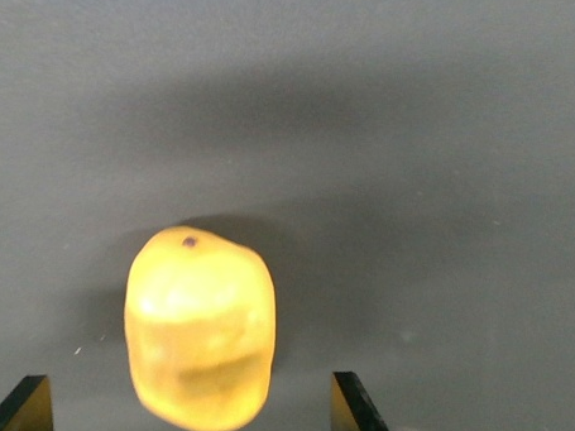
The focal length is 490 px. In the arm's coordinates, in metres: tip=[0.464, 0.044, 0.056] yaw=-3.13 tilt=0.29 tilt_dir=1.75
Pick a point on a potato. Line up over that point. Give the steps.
Potato: pixel (197, 331)
Where the gripper would land: (193, 364)
Gap right in the picture ≈ 0.002 m
Gap up in the picture ≈ 0.014 m
Picture right, in the arm's axes = (cos(yaw), sin(yaw)) = (cos(-3.13), sin(-3.13)) = (-1.000, -0.012)
Picture up, in the arm's axes = (-sin(yaw), cos(yaw)) = (0.012, -1.000)
Move = gap right × picture right + gap up × picture up = 0.002 × (-1.000, -0.012) + 0.014 × (0.012, -1.000) = (-0.002, -0.014) m
New position = tip + move = (0.464, 0.044) + (-0.002, -0.014) = (0.462, 0.030) m
Distance to move = √((-0.002)² + (-0.014)²) = 0.014 m
Lined up before the move (within 0.02 m)? 0.014 < 0.02, so yes
